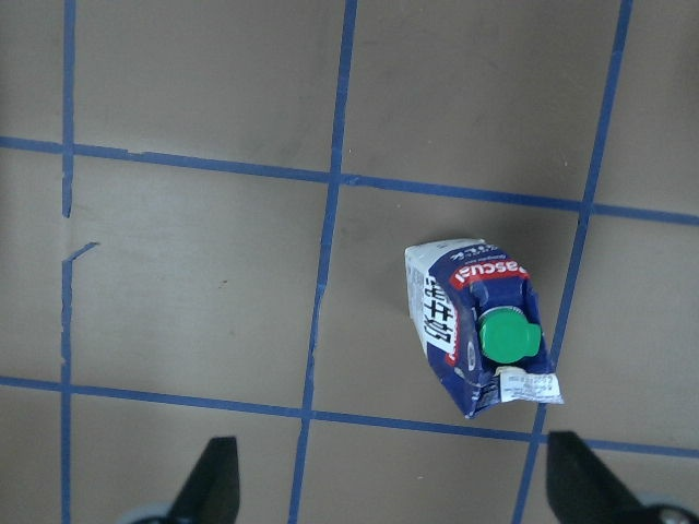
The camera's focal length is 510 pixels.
The left/right displacement of the green cap relative to the tool tip is 8.1 centimetres right.
The gripper's remaining advance to be level with the green cap is 13.9 centimetres.
